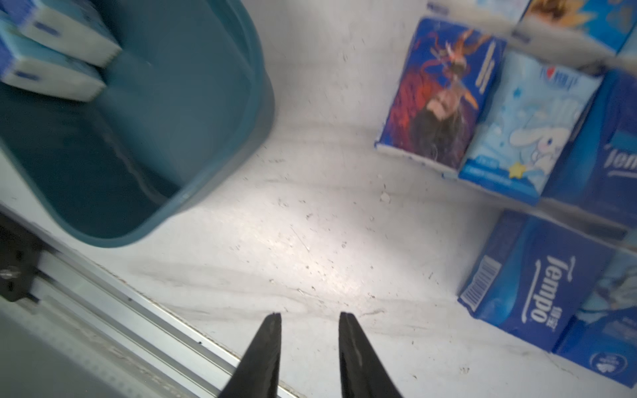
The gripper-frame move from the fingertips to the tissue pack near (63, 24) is 0.169m to the left, 0.120m up and 0.121m forward.
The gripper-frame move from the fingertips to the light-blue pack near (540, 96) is 0.129m to the right, 0.080m up and 0.076m forward.
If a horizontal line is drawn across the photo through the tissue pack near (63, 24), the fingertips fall below it.
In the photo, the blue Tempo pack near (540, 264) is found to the right of the gripper.
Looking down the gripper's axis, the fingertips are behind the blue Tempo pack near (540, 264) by 0.045m.
